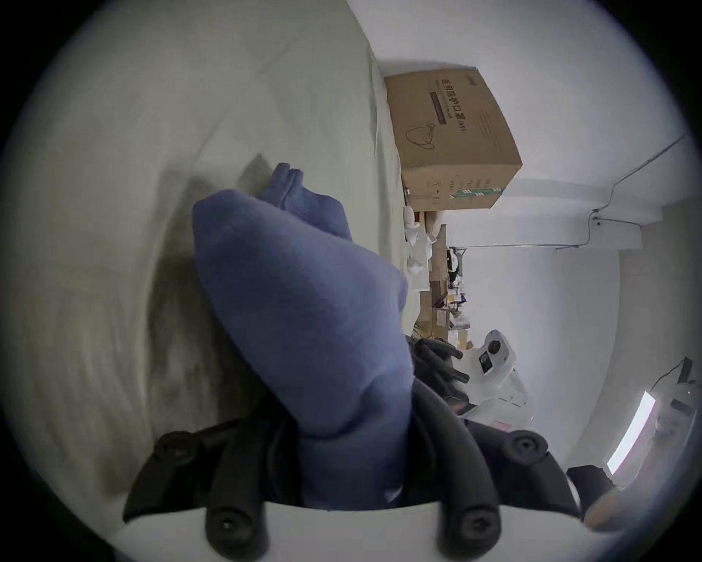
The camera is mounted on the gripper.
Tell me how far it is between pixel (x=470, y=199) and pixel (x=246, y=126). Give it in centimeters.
114.3 centimeters
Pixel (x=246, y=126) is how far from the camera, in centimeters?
6.9 centimeters
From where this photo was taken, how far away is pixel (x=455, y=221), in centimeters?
277.7 centimeters
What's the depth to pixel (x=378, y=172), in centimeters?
31.2 centimeters
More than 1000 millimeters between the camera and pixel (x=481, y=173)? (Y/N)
N
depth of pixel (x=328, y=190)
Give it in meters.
0.147 meters
